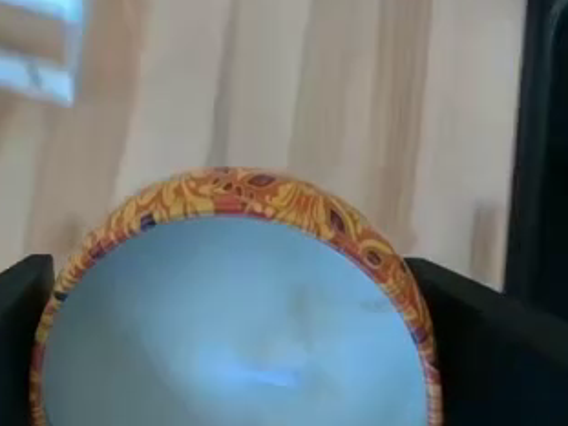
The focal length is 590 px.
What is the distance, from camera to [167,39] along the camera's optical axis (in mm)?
307

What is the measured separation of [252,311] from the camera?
0.320 ft

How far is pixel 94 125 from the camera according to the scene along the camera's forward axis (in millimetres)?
294

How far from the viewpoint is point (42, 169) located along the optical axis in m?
0.285

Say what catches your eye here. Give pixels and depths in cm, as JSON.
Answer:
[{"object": "round outer wall", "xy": [57, 324], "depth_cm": 8.7}, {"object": "orange patterned wall", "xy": [229, 192], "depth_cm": 8.5}]

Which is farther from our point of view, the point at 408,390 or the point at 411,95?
the point at 411,95

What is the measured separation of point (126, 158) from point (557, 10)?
273 mm

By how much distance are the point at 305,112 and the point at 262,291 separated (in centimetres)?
24.9

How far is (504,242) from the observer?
0.379 metres

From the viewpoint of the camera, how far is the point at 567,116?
1.284ft

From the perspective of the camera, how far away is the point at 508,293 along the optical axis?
378 mm

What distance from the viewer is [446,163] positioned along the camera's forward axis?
1.205 feet

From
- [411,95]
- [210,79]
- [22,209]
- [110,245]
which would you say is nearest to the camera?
[110,245]

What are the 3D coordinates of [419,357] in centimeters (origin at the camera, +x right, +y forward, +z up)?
(1.9, 9.0, -2.0)

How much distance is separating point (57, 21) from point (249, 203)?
0.250 m

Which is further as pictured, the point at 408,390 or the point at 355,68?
the point at 355,68

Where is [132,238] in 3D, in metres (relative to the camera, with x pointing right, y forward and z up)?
(-0.023, 0.086, -0.004)

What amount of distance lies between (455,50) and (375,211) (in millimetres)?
109
